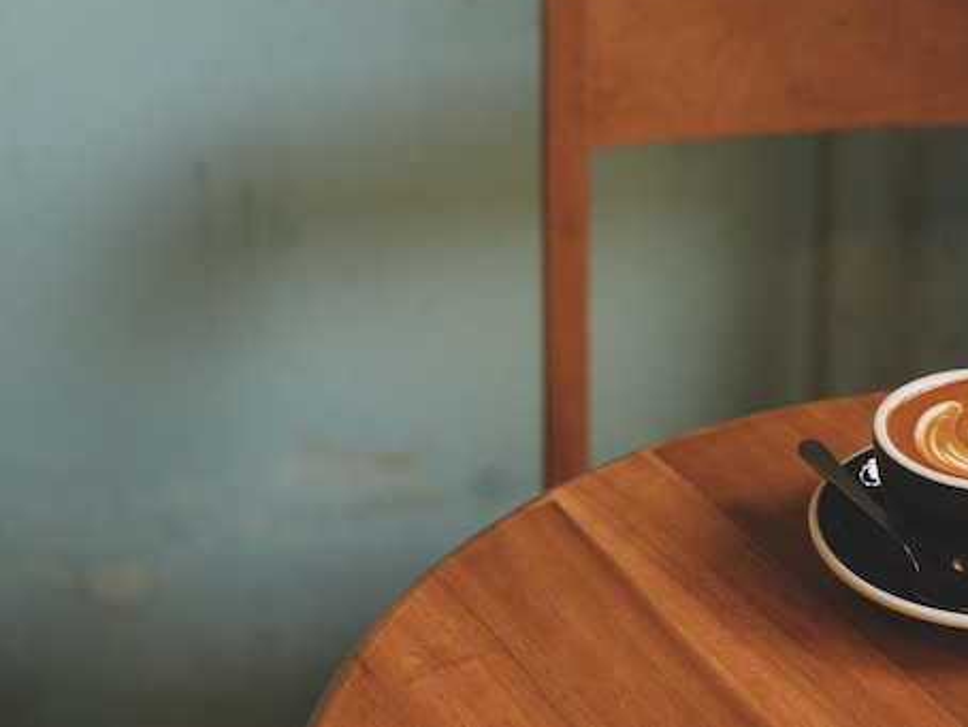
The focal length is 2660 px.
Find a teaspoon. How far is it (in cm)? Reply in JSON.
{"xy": [922, 576], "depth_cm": 111.3}
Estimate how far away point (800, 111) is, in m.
1.528
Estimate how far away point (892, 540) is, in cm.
114.3
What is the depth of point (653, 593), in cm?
113.9
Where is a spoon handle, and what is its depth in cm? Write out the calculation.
Pixel: (849, 485)
Opposite edges: (802, 442), (907, 544)
Size in pixels = √((907 − 802)² + (544 − 442)²) = 146 px
True size ≈ 6.4 cm
Distance = focal length × true size / size in pixels = 2660 × 6.4 / 146 = 116.6 cm
